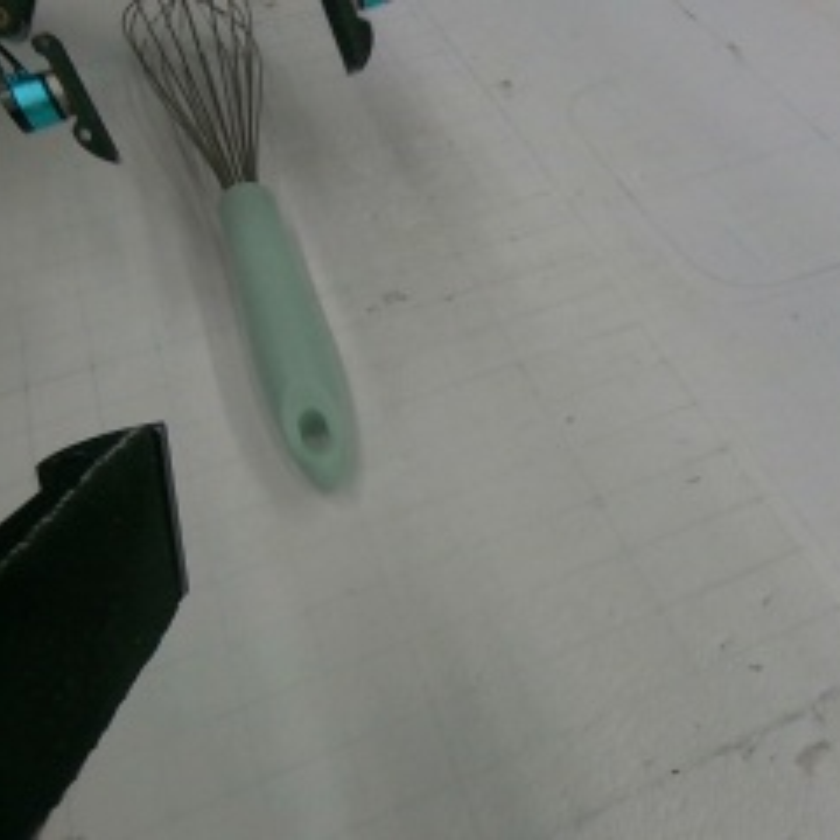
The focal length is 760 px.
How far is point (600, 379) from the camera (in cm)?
26.6
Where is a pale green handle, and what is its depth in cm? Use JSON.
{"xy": [295, 358], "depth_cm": 25.1}
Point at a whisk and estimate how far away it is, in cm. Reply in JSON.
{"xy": [187, 36], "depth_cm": 39.7}
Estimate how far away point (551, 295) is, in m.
0.29
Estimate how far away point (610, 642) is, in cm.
21.4
